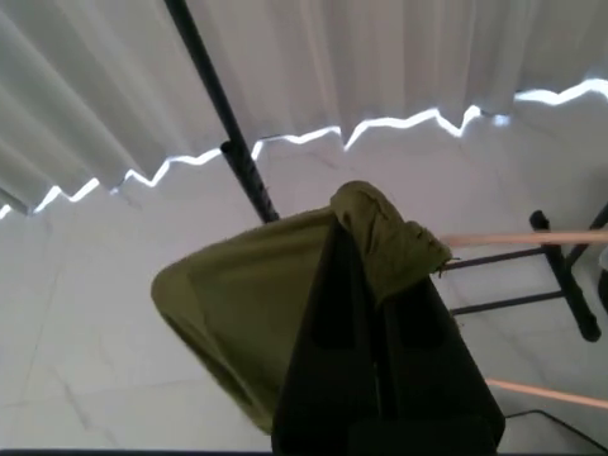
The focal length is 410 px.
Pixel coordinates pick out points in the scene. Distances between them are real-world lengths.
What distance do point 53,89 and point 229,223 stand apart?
67.8cm

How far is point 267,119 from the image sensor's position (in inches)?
60.25

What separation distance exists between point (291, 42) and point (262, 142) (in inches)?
17.81

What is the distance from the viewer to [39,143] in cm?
147.6

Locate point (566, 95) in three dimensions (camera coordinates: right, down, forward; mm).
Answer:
(970, -489, 1461)

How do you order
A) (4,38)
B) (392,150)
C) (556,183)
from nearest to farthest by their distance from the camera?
(4,38), (556,183), (392,150)

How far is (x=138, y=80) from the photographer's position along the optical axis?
1333mm

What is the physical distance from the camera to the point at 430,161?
1452 mm

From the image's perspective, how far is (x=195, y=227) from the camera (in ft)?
4.903

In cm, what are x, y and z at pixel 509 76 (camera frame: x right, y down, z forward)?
(68.6, -50.5, 133.1)

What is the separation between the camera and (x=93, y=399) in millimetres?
1228

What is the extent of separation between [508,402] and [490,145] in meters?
0.868

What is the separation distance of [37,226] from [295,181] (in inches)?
40.04

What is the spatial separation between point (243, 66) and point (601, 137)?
1236 mm

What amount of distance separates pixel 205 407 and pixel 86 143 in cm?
100.4

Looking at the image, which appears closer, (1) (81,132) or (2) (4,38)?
(2) (4,38)

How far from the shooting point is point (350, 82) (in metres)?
1.384

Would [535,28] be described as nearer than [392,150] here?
Yes

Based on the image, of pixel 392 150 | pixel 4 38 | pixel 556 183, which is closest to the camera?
pixel 4 38

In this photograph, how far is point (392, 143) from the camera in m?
1.523

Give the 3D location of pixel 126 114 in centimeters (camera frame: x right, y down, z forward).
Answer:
(-60.4, -38.8, 143.7)

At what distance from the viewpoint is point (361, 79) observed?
1.395 meters
